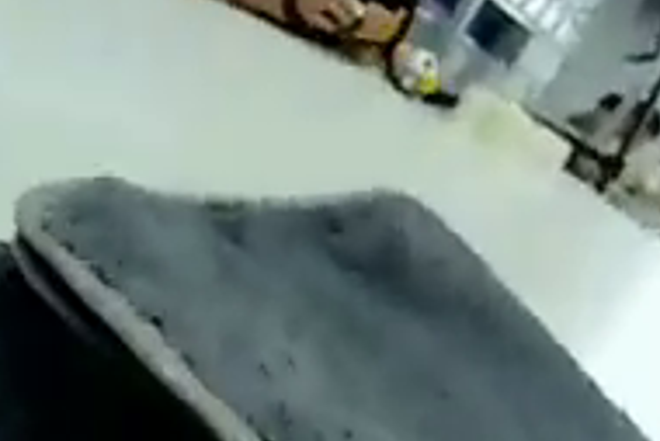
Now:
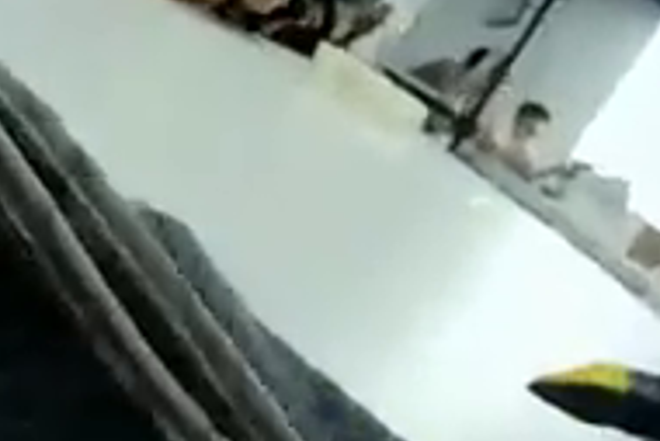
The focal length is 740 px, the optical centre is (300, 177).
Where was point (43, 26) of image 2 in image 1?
[157, 52]
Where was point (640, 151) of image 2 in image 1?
out of view
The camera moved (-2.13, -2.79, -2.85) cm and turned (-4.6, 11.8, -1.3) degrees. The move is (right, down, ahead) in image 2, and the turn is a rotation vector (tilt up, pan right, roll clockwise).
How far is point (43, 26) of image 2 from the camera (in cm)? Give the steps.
Same point in image 1: (157, 52)
Lens distortion: too large to triangulate
Depth ≈ 58.6 cm
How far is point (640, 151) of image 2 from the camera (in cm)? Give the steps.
Same point in image 1: out of view, so can't triangulate
Depth ≈ 584.2 cm
